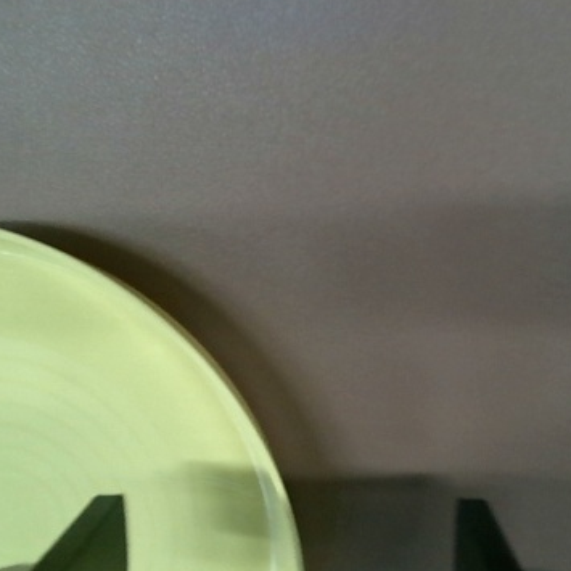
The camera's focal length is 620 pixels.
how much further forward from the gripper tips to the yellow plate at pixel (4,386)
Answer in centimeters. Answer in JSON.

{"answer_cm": 1}

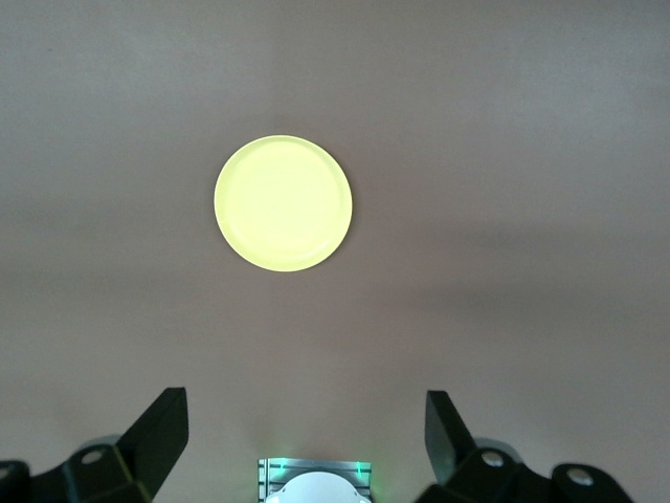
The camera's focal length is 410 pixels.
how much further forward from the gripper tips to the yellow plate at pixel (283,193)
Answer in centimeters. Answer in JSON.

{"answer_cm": 40}

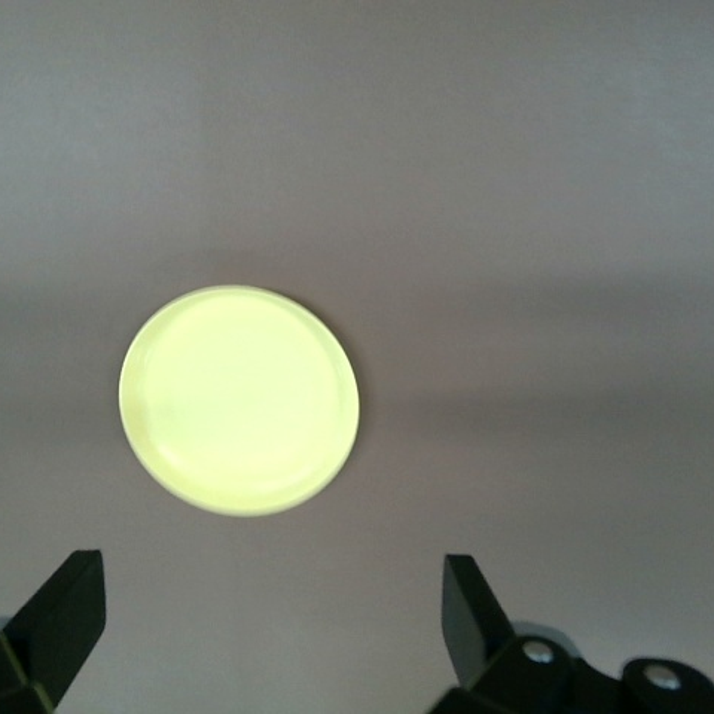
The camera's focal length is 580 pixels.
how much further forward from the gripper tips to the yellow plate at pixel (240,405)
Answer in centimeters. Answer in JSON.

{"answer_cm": 29}

